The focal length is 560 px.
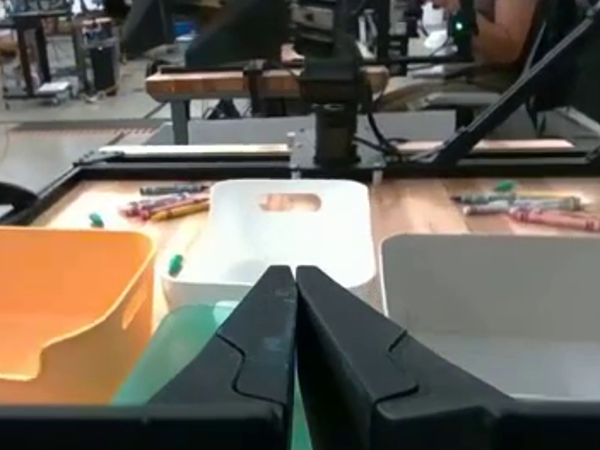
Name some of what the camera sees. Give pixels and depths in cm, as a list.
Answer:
- bins (284, 248): 52.2 cm

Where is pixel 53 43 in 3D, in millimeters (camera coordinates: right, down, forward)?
(-2486, -1829, 5282)

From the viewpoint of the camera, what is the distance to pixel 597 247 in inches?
15.37

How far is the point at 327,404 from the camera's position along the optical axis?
8.3 cm

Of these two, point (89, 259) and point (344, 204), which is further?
point (344, 204)

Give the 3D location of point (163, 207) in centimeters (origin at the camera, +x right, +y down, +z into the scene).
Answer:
(-16.9, -2.1, 66.7)

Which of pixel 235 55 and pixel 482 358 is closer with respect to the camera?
pixel 235 55

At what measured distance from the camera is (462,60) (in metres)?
1.903

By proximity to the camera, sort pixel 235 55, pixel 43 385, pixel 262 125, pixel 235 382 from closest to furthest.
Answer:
1. pixel 235 382
2. pixel 43 385
3. pixel 235 55
4. pixel 262 125

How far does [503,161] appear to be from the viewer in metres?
0.766

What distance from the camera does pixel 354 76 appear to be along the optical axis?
0.693 meters

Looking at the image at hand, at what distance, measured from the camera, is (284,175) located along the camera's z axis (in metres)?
0.764

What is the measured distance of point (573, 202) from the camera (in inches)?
25.70

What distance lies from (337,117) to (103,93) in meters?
5.284

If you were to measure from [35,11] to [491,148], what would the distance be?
5.264 m

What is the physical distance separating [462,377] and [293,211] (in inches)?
17.92

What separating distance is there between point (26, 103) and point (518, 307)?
18.716 feet

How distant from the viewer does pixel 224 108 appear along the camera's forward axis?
5.929 ft
